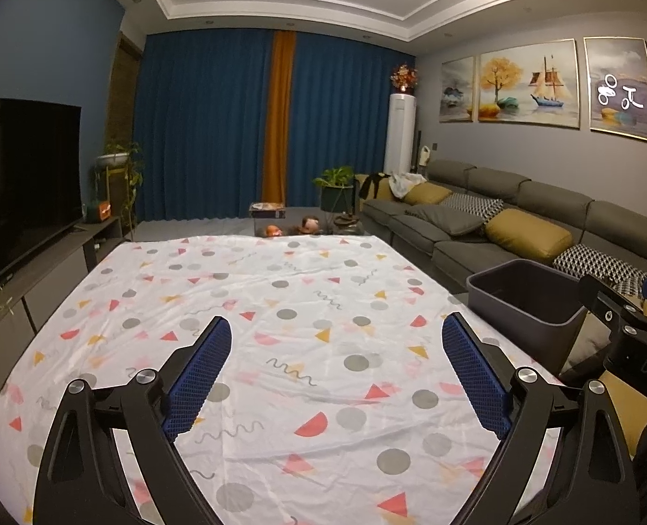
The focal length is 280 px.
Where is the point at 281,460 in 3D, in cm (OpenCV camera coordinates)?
(-4.0, 18.1, 20.9)

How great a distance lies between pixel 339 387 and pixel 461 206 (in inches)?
85.72

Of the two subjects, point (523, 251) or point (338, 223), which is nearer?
point (338, 223)

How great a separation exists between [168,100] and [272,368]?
3437 mm

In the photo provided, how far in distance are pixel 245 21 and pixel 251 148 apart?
1595 millimetres

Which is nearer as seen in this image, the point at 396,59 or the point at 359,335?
the point at 359,335

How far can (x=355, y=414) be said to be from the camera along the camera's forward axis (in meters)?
0.266

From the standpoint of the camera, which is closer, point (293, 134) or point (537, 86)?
point (537, 86)

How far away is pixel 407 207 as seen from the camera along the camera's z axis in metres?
2.424

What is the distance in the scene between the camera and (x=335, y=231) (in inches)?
47.13

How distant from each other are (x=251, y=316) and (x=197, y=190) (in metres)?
3.086

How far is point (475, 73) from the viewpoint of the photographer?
2.106m

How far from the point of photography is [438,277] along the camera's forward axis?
1705 millimetres

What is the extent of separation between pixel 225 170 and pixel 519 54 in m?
3.369

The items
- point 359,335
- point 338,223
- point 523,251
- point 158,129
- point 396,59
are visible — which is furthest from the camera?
point 396,59

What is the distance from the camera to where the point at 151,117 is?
2.520 metres

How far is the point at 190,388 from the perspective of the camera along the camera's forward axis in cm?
7.4

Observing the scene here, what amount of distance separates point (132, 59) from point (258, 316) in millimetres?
3492

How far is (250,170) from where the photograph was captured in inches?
122.96

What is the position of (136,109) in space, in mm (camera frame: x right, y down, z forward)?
(-2256, -1753, 2412)

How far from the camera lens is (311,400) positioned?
28.3 centimetres

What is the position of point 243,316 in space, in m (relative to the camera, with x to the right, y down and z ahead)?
(-0.125, 0.085, 0.423)

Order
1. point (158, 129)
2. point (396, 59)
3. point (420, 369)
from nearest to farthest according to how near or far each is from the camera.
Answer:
point (420, 369) < point (158, 129) < point (396, 59)
